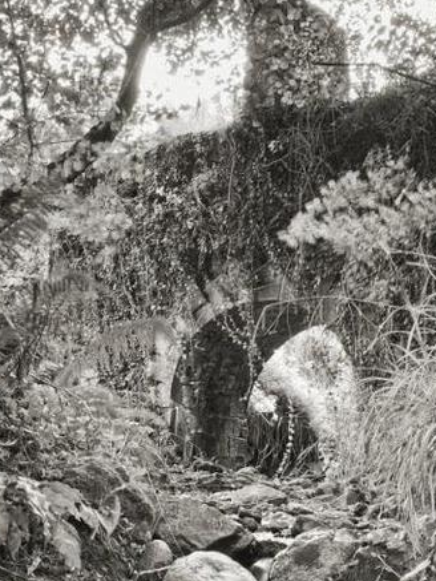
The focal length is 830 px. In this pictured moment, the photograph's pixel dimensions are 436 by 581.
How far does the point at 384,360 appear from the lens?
6454mm

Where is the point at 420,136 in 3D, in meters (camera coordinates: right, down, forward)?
(1.72, -1.31, 7.12)

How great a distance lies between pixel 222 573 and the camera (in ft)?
13.3

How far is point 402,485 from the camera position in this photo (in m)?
2.93

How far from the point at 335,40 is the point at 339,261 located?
83.0 inches

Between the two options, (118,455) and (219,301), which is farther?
(219,301)

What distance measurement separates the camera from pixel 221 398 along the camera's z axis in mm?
9237

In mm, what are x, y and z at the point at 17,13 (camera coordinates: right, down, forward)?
(-1342, -1852, 5707)

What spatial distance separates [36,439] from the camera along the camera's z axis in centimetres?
381

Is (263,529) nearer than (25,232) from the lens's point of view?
No

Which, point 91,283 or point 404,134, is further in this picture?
point 404,134

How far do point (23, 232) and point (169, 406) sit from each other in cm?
528

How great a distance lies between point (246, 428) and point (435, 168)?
3809mm

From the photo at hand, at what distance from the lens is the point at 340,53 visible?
25.3 ft

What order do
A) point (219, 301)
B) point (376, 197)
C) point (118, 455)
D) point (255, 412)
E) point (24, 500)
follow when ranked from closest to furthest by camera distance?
point (24, 500) → point (118, 455) → point (376, 197) → point (219, 301) → point (255, 412)

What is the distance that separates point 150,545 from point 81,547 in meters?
0.59

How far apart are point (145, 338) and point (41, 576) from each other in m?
1.06

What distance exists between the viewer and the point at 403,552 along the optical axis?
4457mm

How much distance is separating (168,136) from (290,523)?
488cm

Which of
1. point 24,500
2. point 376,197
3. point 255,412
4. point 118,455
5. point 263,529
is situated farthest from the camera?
point 255,412

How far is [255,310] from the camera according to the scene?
8.37 metres

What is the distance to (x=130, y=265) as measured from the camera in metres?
9.27

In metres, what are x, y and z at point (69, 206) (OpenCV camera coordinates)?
(-0.73, -0.41, 4.11)
